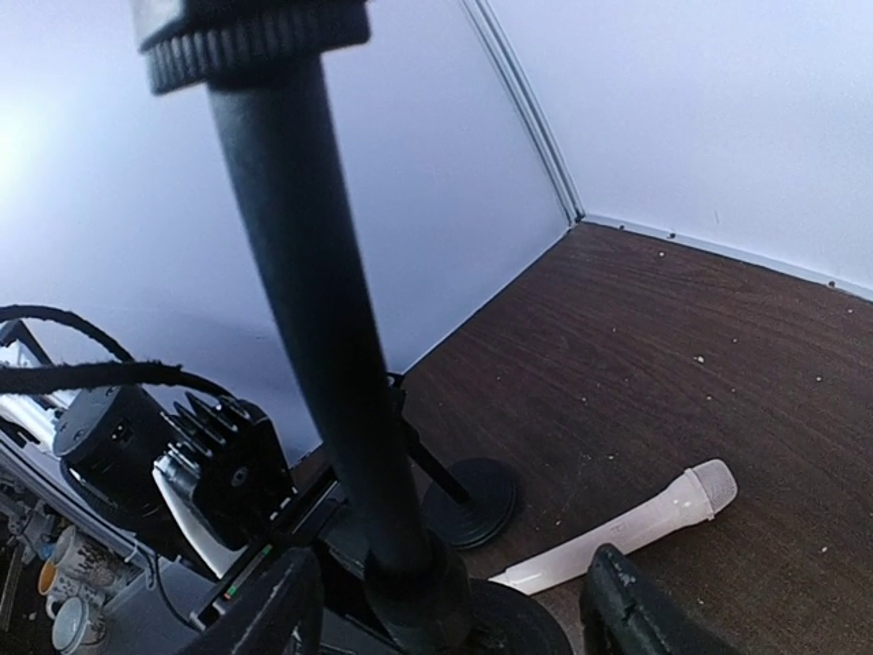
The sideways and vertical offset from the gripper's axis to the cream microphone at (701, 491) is 205 millimeters to the right and 163 millimeters down.
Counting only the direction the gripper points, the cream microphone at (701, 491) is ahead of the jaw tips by 174 millimeters.
